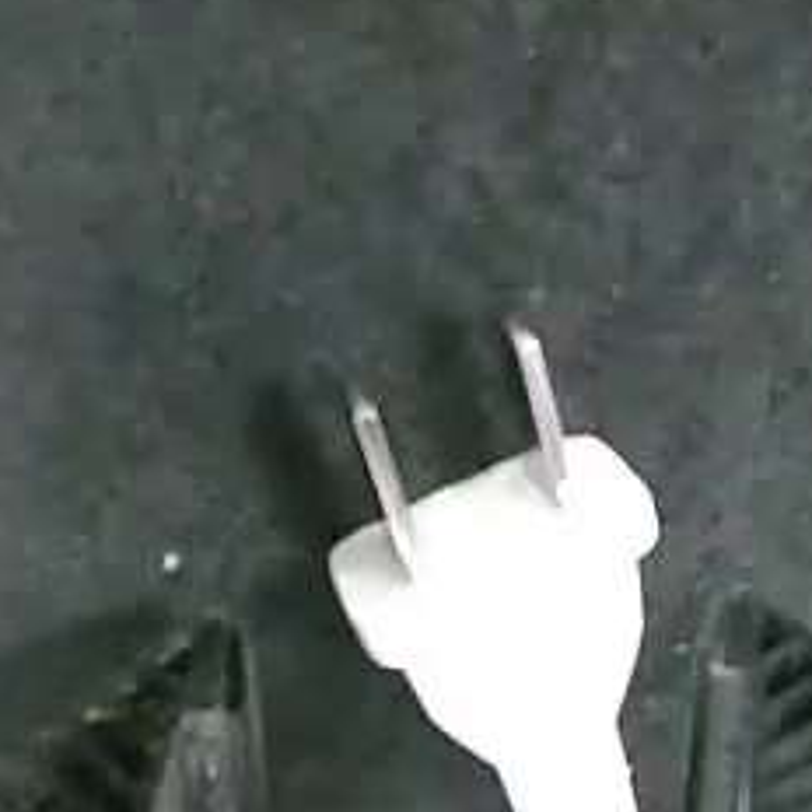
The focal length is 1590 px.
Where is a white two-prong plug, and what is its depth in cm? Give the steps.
Location: (491, 586)
Endpoints: (417, 696), (655, 518)
Span in pixels = sqrt((655 - 417)^2 + (696 - 518)^2) = 297 px
Real span ≈ 2.2 cm
Distance = focal length * real span / span in pixels = 1590 * 2.2 / 297 = 11.8 cm
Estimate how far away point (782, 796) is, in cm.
10.3
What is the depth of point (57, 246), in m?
0.107
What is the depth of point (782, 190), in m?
0.117
